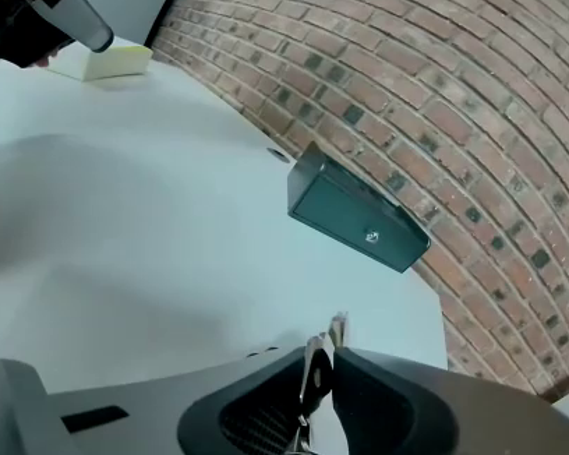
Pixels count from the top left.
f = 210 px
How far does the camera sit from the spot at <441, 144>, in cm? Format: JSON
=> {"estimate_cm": 34.7}
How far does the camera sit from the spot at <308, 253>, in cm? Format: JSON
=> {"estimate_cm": 23.2}
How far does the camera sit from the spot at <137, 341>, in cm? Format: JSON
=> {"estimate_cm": 9.2}
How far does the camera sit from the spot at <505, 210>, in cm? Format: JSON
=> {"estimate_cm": 28.9}
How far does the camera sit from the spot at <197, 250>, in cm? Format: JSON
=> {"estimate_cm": 16.0}
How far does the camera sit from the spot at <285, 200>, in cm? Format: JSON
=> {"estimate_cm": 30.6}
